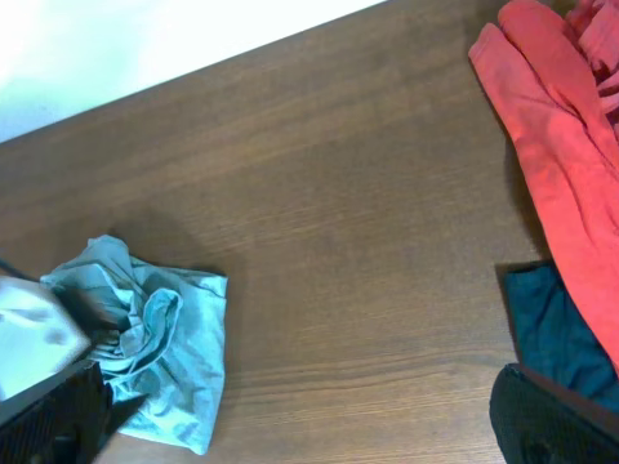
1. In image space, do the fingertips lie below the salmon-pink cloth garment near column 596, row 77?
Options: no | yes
yes
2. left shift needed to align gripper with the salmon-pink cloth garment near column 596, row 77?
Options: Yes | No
No
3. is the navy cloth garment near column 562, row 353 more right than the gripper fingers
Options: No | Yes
Yes
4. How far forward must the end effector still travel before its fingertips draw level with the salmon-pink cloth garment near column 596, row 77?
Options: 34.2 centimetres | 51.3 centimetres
34.2 centimetres
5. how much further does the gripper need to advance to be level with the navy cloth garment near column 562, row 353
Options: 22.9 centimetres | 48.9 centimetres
22.9 centimetres
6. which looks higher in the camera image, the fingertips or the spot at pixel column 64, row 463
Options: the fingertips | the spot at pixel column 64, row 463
the fingertips
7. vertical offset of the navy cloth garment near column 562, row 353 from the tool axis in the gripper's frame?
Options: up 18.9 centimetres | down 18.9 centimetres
down 18.9 centimetres
